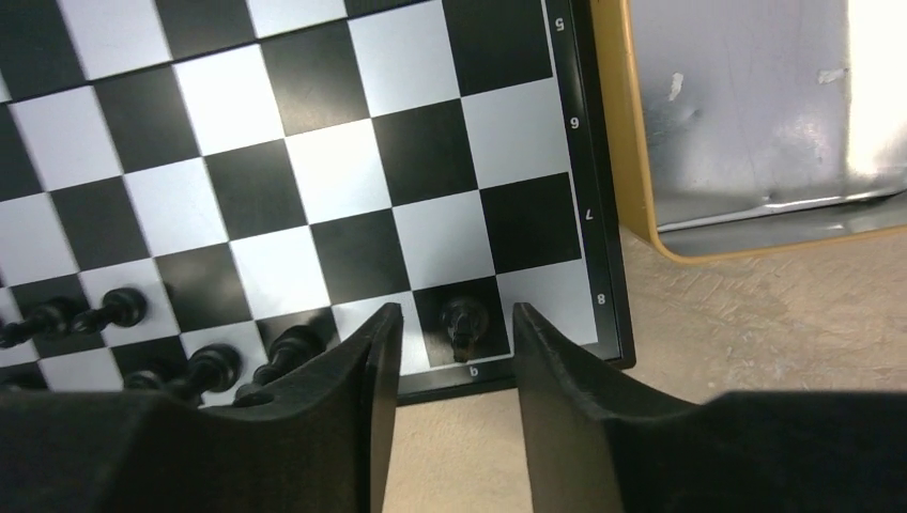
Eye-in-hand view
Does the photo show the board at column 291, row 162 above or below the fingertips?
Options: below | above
above
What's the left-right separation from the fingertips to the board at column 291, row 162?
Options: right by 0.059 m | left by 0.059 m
left by 0.059 m
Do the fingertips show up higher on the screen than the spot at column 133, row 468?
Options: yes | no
yes
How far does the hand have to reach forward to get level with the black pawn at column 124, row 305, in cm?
1.5 cm
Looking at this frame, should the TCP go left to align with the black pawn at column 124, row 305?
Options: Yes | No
Yes
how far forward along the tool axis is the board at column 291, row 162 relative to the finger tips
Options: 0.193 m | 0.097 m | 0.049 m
0.049 m
